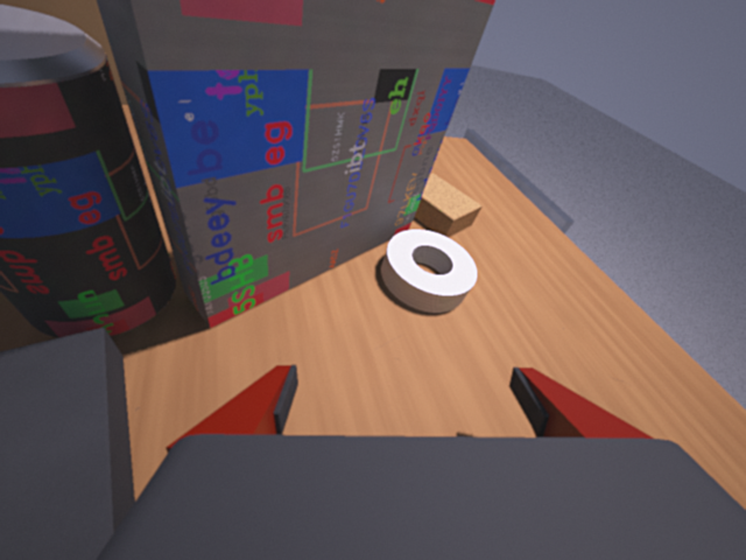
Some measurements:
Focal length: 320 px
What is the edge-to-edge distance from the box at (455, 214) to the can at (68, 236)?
197 millimeters
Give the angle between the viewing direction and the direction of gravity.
45 deg
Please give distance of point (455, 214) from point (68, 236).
246 millimeters
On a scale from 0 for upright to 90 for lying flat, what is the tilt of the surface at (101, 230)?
0 deg
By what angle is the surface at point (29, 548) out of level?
0 deg
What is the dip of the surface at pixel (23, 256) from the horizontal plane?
90 deg
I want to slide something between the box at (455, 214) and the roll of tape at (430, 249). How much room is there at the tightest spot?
23 millimeters
